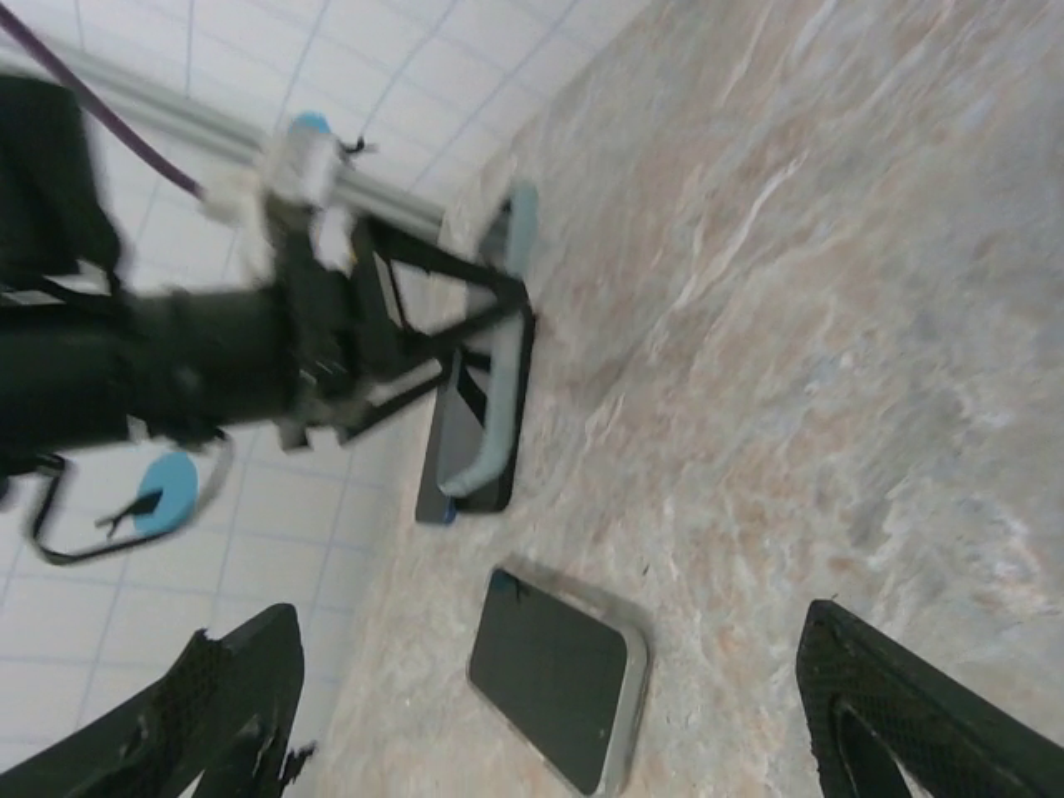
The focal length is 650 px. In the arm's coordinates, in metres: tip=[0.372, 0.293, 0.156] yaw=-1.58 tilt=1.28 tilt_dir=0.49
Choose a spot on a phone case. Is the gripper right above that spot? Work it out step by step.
Phone case: pixel (634, 685)
Going straight down, the gripper lands at: (1051, 698)
Error right in the image ≈ -0.147 m
Error up in the image ≈ 0.020 m
Image right, in the arm's axes = (cos(yaw), sin(yaw)) = (cos(-1.58), sin(-1.58)) = (-0.009, -1.000)
Image up, in the arm's axes = (-sin(yaw), cos(yaw)) = (1.000, -0.009)
Move = error right × image right + error up × image up = -0.147 × (-0.009, -1.000) + 0.020 × (1.000, -0.009) = (0.021, 0.147) m
Goal = tip + move = (0.372, 0.293) + (0.021, 0.147) = (0.393, 0.440) m
Length of the move = √(0.021² + 0.147²) = 0.148 m
Lined up (within 0.02 m)? 0.148 ≥ 0.02, so no
